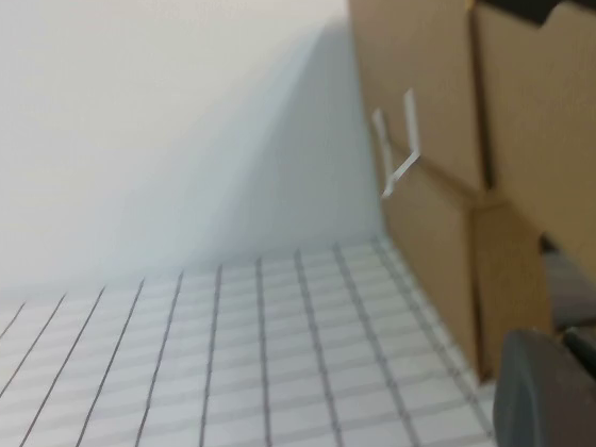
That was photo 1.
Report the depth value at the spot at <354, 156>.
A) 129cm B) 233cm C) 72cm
C
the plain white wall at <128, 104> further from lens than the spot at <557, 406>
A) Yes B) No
A
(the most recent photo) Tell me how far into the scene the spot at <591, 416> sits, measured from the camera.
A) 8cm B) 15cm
A
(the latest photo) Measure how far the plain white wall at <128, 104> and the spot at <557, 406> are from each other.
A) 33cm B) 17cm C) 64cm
C
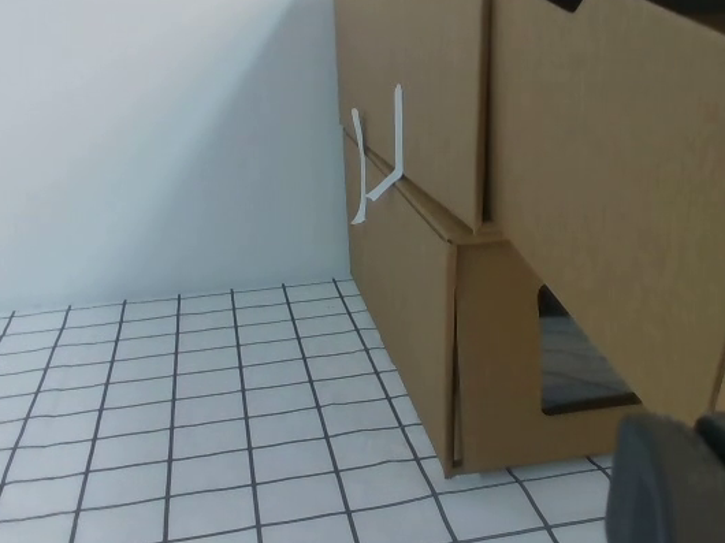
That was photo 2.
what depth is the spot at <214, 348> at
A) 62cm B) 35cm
A
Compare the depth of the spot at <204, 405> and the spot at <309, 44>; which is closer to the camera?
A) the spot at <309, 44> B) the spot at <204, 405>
B
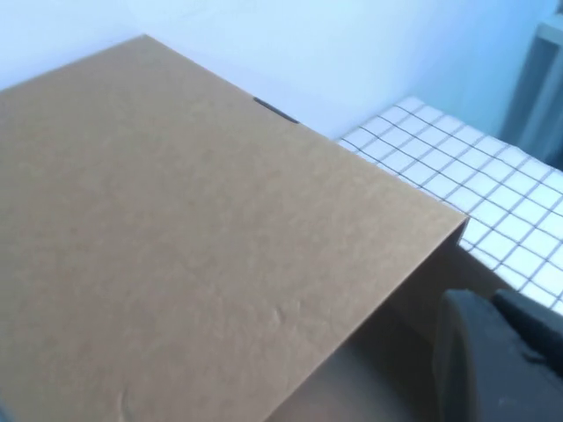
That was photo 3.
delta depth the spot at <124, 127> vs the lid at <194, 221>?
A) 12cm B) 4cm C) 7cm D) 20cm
C
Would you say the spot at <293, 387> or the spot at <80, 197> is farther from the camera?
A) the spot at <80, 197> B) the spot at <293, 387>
A
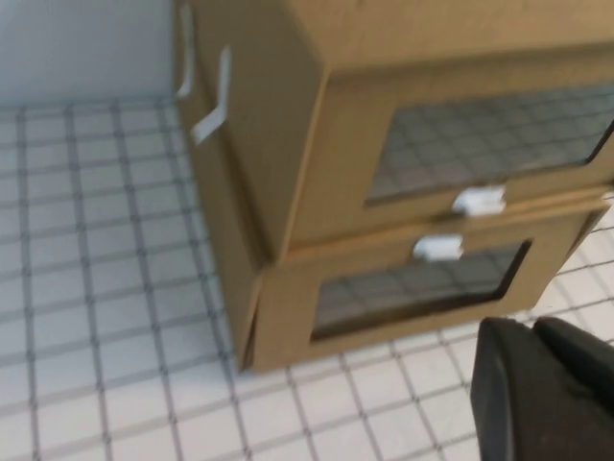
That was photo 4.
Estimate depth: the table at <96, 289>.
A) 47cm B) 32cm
A
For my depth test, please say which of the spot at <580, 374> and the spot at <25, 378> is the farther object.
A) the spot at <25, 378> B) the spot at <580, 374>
A
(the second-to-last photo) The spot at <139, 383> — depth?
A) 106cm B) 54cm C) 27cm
C
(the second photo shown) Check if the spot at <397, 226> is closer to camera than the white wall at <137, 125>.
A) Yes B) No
A
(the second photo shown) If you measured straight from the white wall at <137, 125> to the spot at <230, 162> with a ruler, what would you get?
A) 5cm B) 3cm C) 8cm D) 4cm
C
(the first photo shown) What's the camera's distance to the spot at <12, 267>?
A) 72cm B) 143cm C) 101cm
A
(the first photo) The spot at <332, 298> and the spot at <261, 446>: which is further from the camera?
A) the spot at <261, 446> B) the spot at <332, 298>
B
